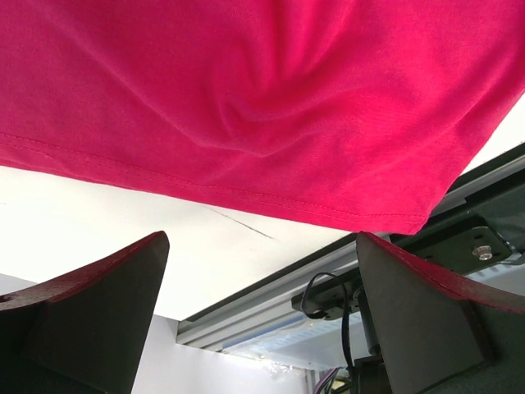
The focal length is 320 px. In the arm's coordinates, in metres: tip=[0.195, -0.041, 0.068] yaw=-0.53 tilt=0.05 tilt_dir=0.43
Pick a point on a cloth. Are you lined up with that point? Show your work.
Cloth: at (338, 114)
Spot straight below the gripper: (258, 158)
Gap right in the image ≈ 0.042 m
Gap up in the image ≈ 0.029 m
Image right, in the arm's axes = (cos(yaw), sin(yaw)) = (cos(-0.53), sin(-0.53)) = (0.863, -0.506)
Image up, in the arm's axes = (-sin(yaw), cos(yaw)) = (0.506, 0.863)
Move = gap right × image right + gap up × image up = 0.042 × (0.863, -0.506) + 0.029 × (0.506, 0.863) = (0.051, 0.004) m
Goal = tip + move = (0.195, -0.041) + (0.051, 0.004) = (0.246, -0.037) m
Distance to move = √(0.051² + 0.004²) = 0.051 m
Lined up (within 0.02 m)? 0.051 ≥ 0.02, so no
